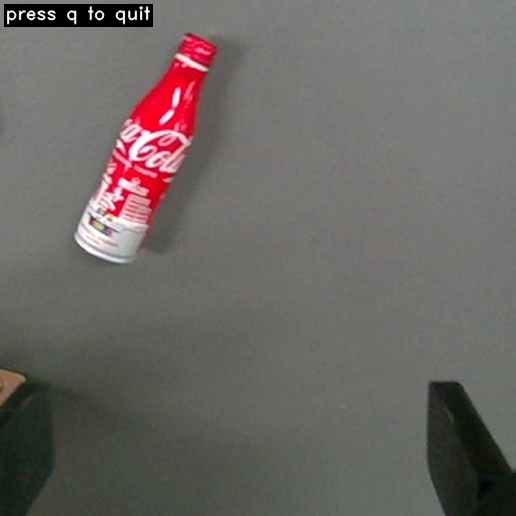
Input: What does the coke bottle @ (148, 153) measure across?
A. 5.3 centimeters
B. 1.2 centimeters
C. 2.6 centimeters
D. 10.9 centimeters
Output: A.
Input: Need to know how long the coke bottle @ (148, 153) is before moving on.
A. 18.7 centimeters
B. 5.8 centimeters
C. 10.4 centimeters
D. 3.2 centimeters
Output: A.
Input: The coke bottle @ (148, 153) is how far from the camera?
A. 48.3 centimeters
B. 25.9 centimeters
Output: A.
